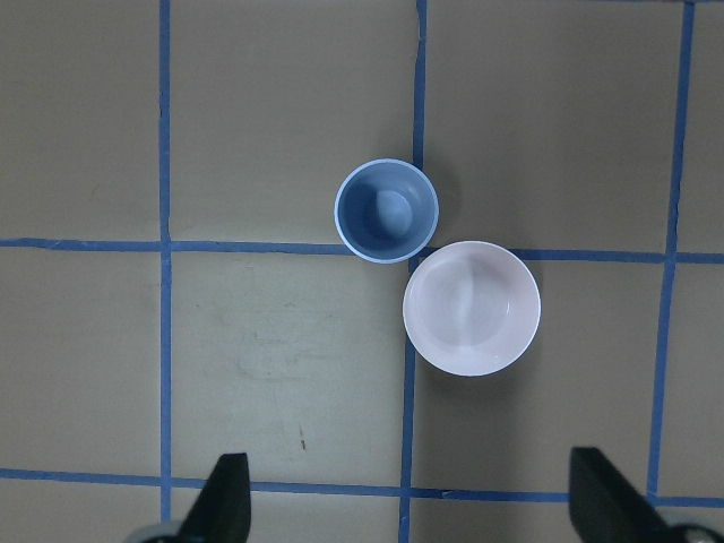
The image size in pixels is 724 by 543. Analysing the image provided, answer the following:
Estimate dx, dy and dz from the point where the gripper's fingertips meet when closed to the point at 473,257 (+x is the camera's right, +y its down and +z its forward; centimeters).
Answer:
(8.7, -7.2, 32.1)

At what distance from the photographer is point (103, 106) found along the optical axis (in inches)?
19.72

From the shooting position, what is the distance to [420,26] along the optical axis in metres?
0.485

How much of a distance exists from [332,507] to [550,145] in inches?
16.18

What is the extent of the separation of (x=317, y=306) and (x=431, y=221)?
0.486ft

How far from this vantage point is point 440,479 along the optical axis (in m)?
0.519

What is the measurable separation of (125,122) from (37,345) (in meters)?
0.238

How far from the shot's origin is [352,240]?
44.6 centimetres

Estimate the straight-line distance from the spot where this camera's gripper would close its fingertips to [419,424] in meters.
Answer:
0.369

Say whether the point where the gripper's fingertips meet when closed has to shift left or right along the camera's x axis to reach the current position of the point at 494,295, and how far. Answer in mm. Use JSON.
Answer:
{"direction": "right", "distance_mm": 111}

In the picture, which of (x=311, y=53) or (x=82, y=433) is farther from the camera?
(x=82, y=433)

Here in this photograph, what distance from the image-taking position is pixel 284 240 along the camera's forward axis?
1.660 ft

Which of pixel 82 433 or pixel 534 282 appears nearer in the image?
pixel 534 282

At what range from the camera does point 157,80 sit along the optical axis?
0.497 m

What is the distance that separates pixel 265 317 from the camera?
20.18 inches

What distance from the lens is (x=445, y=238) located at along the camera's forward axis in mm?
501

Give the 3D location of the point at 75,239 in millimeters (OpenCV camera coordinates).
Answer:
(-283, -34, 512)

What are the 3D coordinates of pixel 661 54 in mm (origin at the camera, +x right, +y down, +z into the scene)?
(272, -201, 479)

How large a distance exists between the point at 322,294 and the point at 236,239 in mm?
99

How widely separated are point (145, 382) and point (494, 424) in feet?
1.140

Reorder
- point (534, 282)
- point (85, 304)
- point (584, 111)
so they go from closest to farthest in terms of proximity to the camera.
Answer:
point (534, 282) < point (584, 111) < point (85, 304)

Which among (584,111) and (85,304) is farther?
(85,304)

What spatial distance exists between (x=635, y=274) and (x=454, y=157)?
204mm

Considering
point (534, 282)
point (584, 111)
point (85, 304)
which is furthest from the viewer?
point (85, 304)

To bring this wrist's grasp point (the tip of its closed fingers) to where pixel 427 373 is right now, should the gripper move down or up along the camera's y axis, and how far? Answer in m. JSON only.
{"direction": "down", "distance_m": 0.040}

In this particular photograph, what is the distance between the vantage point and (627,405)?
1.663 ft

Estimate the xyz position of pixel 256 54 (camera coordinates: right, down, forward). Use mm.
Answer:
(-102, -205, 492)
